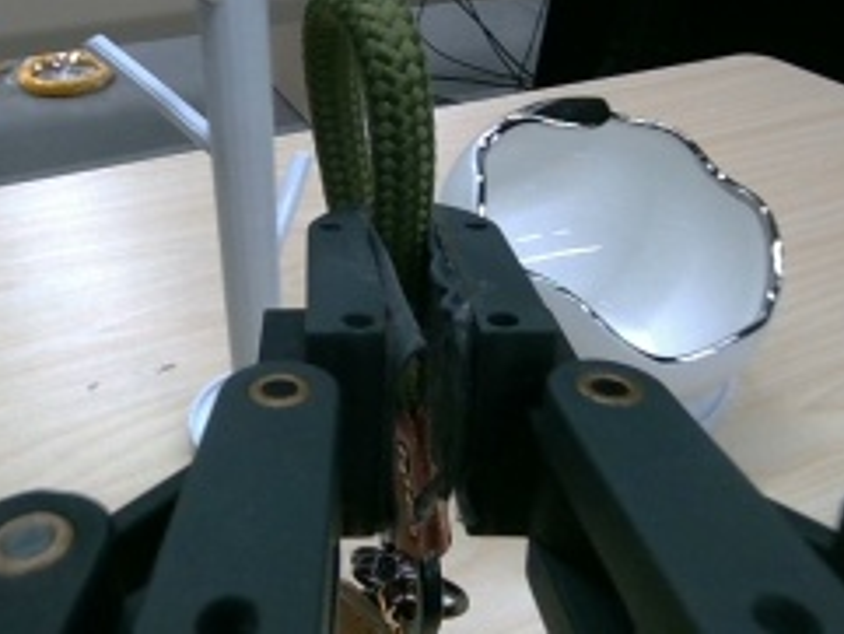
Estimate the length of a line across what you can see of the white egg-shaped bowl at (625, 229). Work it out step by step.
Actual size ≈ 12.7 cm
Opposite edges: (464, 151), (769, 321)
Apparent size = √((769 - 464)² + (321 - 151)²) = 349 px
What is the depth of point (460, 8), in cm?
196.3
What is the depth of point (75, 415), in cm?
32.3
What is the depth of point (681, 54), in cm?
148.6
